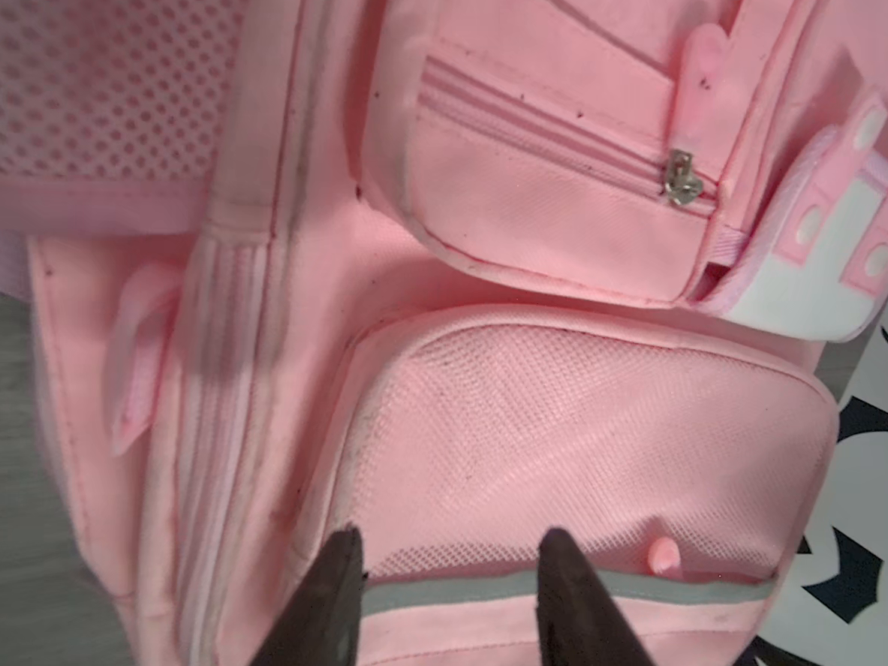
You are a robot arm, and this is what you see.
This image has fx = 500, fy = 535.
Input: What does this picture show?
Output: A close view of a bag with zips, mesh panels and a buckle-like fastening, lying on a grey surface beside something white with black star shapes, with two dark gripper fingertips at the bottom edge.
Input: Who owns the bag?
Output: The photo doesn't show who owns it.
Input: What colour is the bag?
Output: It is mostly pink.
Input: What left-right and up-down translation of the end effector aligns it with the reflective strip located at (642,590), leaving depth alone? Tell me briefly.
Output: About 79 mm right and 101 mm down.
